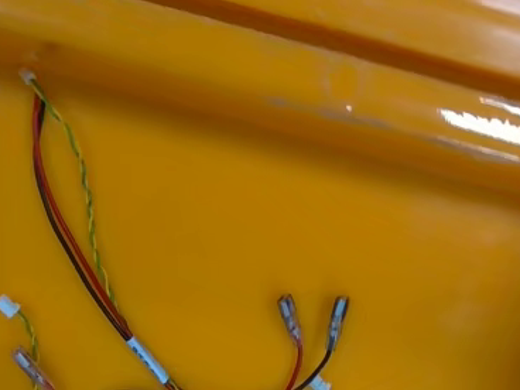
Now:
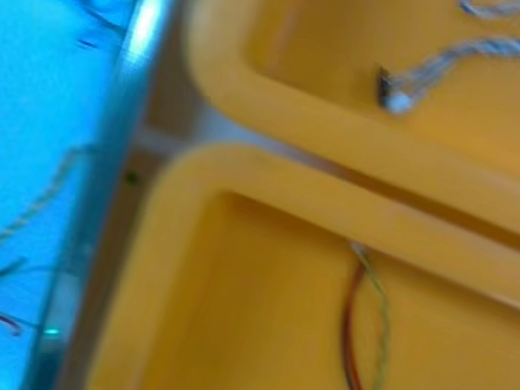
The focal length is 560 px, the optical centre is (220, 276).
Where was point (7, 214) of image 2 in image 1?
out of view
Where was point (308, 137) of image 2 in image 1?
out of view
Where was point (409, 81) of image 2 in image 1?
out of view
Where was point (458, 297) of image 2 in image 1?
[151, 116]
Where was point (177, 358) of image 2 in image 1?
out of view
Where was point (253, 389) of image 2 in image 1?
out of view
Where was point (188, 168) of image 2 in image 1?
out of view
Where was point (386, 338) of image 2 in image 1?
[86, 177]
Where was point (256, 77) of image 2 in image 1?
out of view
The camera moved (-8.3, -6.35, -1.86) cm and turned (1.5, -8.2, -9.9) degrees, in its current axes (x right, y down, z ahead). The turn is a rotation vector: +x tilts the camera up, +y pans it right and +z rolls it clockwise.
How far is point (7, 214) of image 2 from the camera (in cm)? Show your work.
Match in image 1: out of view, so can't triangulate
Depth ≈ 24.7 cm
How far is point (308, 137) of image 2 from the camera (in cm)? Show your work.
Match in image 1: out of view, so can't triangulate
Depth ≈ 16.2 cm
